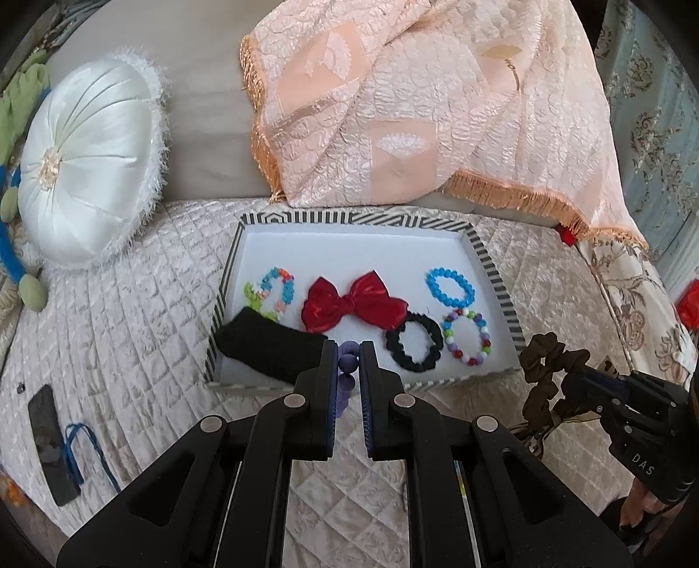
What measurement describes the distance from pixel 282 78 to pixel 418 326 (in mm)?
375

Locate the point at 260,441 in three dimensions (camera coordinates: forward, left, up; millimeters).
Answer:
(61, 23, -42)

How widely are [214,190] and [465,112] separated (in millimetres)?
450

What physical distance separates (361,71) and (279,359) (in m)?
0.375

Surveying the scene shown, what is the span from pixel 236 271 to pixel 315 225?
12.3cm

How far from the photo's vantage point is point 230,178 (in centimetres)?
42.9

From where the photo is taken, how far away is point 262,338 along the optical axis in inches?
9.36

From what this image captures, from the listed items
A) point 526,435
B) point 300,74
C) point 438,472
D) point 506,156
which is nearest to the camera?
point 438,472

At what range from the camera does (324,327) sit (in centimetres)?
26.4

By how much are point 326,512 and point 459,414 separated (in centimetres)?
16.1

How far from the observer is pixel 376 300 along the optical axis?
28.0cm

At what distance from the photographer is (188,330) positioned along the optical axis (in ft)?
0.884

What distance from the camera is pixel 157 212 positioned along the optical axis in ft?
1.310

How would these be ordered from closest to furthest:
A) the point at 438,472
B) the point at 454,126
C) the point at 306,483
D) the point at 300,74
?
the point at 438,472
the point at 306,483
the point at 300,74
the point at 454,126

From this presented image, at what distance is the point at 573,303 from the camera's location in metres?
0.344

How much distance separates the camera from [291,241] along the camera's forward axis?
1.166ft

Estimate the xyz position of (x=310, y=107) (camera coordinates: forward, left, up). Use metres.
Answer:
(0.303, 0.048, 0.241)

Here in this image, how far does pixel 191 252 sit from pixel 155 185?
11.7cm

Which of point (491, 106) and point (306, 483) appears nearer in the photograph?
point (306, 483)

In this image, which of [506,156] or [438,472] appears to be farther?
[506,156]

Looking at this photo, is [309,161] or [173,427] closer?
[173,427]

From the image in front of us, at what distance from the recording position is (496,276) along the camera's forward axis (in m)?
0.314

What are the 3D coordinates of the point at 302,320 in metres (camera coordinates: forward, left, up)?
(0.264, 0.043, -0.034)
